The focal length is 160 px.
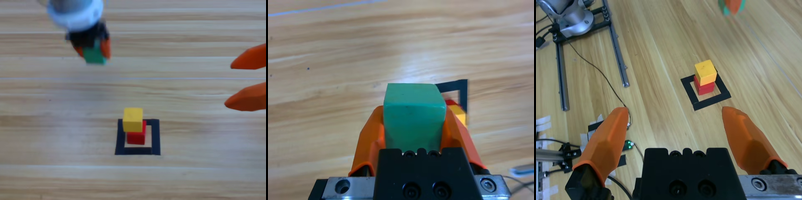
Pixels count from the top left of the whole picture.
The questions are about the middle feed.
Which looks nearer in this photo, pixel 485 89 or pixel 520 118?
pixel 485 89

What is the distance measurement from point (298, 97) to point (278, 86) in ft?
0.124

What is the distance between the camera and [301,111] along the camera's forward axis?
0.311 metres

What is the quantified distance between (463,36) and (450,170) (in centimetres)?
28.3

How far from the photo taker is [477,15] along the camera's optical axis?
28.2 cm

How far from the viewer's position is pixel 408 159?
0.072m

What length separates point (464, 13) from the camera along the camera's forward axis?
0.917 feet

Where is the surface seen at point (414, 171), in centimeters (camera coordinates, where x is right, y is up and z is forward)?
(0.6, -2.9, 6.6)

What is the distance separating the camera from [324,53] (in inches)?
11.09

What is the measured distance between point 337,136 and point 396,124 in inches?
10.36

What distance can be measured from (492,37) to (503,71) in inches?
2.81

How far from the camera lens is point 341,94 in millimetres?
307

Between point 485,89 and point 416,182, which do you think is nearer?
point 416,182

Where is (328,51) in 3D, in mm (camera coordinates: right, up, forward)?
(-125, 85, 281)

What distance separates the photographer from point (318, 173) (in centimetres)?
36.0

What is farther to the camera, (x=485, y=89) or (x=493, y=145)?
(x=493, y=145)

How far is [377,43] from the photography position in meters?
0.284
